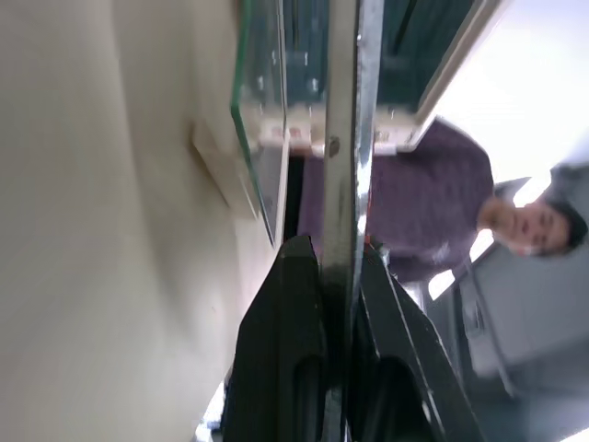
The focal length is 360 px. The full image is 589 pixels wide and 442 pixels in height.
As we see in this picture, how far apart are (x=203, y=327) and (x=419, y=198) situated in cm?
81.1

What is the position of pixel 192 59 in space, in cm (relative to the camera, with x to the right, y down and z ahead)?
(-4.5, -7.2, 16.0)

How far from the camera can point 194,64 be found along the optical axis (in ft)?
0.53

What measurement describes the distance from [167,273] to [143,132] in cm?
6.0

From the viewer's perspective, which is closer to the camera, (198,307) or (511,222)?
(198,307)

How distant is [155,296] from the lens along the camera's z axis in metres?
0.15

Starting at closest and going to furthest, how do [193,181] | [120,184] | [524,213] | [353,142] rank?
[353,142]
[120,184]
[193,181]
[524,213]

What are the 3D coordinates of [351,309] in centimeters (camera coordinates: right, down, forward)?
(1.0, 1.6, 6.4)

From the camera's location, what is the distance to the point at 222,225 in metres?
0.22

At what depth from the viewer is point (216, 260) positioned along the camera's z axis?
215mm

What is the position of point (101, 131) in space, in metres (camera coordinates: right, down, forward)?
(-0.057, -0.027, 0.106)

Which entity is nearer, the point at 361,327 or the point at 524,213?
the point at 361,327

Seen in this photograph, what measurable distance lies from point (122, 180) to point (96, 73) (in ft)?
0.11

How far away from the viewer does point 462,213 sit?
3.042ft

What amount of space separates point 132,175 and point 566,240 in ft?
3.63

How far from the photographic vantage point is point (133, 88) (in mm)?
120

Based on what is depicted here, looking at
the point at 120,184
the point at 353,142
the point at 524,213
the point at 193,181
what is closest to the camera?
the point at 353,142

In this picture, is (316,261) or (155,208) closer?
(316,261)

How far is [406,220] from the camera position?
0.92 metres

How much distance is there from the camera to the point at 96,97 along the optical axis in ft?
0.34

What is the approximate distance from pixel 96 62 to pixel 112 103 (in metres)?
0.01

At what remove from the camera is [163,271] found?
0.15 metres

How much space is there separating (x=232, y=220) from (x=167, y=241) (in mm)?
92
